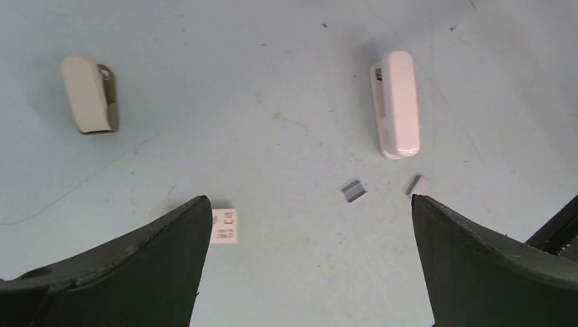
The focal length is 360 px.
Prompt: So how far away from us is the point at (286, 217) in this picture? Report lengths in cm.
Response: 35.3 centimeters

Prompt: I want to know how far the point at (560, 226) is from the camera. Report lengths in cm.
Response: 40.5 centimeters

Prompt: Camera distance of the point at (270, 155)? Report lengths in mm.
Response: 359 millimeters

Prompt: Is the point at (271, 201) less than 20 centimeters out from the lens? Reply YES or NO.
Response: NO

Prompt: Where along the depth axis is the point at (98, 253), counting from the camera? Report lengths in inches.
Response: 3.6 inches

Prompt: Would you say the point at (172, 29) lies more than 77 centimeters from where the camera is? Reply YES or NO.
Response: NO

